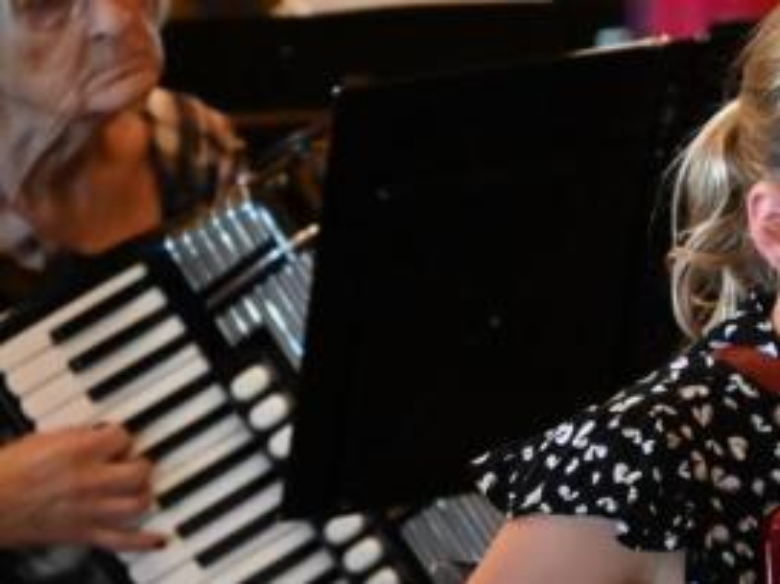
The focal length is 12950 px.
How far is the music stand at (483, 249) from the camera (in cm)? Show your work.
Opposite edges: (459, 73), (459, 489)
Real span ≈ 24.4 cm
Span in pixels = 489 - 73 = 416 px
Depth = focal length × real span / span in pixels = 12950 × 24.4 / 416 = 759.6 cm
